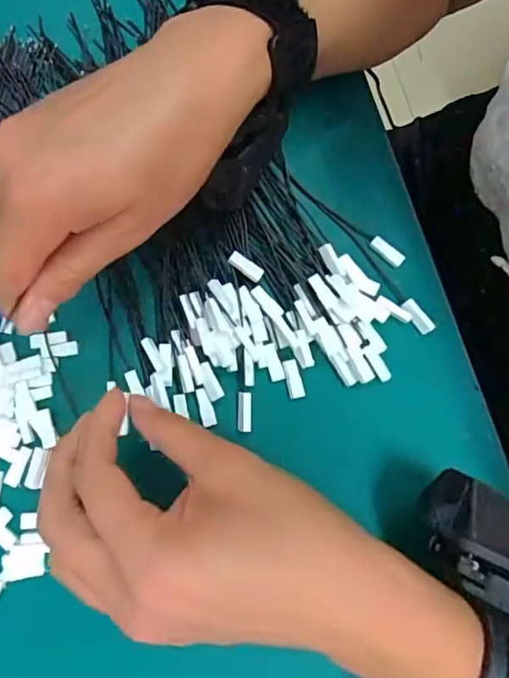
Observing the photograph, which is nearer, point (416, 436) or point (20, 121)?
point (20, 121)

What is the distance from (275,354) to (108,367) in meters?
0.088

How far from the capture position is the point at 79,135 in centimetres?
17.1

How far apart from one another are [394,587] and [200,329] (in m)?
0.136

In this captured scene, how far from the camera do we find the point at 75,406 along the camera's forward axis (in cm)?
27.9

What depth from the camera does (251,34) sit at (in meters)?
0.200

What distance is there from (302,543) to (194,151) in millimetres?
150

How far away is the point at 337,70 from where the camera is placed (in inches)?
11.26

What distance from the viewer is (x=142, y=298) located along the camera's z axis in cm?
28.6

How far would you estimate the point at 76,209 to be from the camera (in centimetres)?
17.5

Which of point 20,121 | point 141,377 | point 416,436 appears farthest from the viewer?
point 416,436

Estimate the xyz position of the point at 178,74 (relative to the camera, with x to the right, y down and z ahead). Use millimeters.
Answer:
(-29, -100, 189)

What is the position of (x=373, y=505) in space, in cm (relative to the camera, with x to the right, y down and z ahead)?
(5.7, 8.1, 29.8)

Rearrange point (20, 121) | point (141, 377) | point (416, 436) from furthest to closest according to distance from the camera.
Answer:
point (416, 436), point (141, 377), point (20, 121)

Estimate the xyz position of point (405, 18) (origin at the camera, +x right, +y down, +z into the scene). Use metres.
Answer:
(0.081, -0.178, 0.290)

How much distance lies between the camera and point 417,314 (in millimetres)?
297

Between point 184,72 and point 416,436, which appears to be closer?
point 184,72

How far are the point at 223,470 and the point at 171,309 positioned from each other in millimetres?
101

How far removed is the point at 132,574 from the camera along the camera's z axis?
18.7 cm

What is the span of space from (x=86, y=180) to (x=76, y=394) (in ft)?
0.461

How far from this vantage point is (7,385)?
0.879 feet
